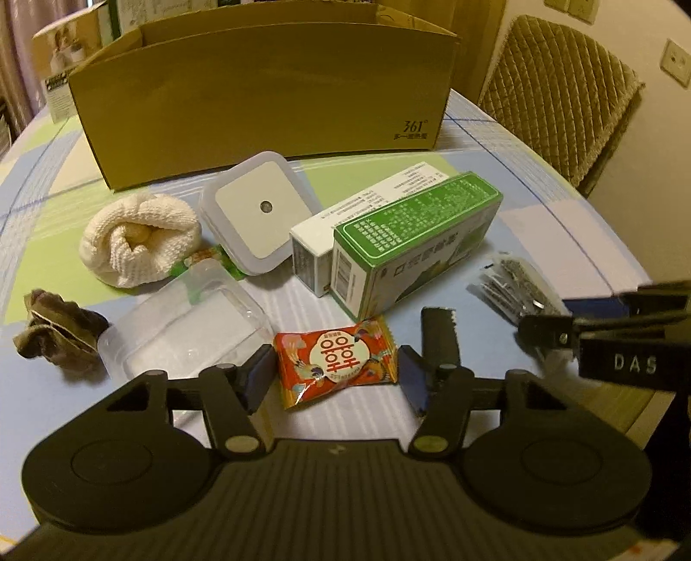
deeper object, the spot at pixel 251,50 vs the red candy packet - The spot at pixel 251,50.
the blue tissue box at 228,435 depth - No blue tissue box in view.
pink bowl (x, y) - Not in frame.
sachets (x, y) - 513,284
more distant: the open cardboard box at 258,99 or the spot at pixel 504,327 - The open cardboard box at 258,99.
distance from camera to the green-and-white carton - 6.1 inches.
